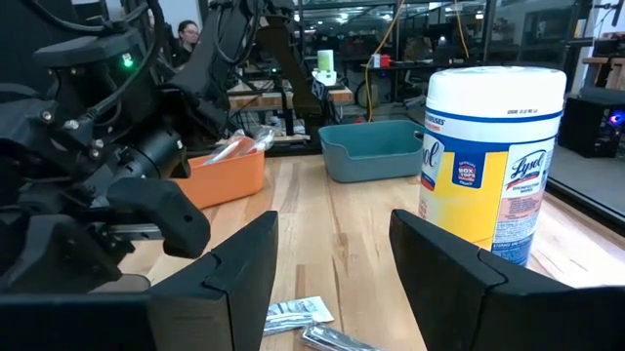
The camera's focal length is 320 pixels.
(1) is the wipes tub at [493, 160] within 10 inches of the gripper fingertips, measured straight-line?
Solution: Yes
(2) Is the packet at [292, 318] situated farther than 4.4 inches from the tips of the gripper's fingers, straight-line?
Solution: Yes
